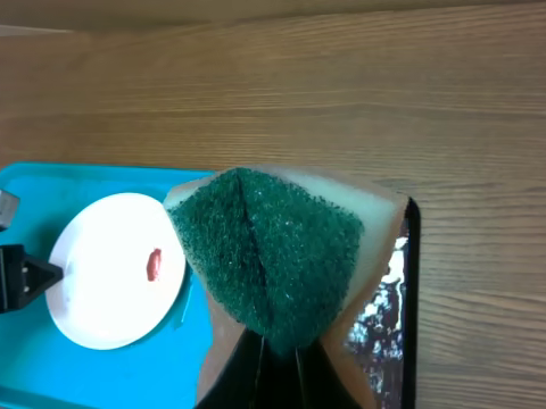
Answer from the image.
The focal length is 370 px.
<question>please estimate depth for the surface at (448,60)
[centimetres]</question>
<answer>~46 cm</answer>
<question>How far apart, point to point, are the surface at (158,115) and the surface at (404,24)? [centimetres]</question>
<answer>~36 cm</answer>
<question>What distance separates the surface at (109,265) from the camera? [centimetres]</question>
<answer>~46 cm</answer>
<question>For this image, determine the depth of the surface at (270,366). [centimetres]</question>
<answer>~7 cm</answer>
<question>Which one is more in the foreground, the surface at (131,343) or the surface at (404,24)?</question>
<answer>The surface at (131,343)</answer>
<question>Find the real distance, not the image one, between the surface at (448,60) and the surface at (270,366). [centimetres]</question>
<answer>~50 cm</answer>
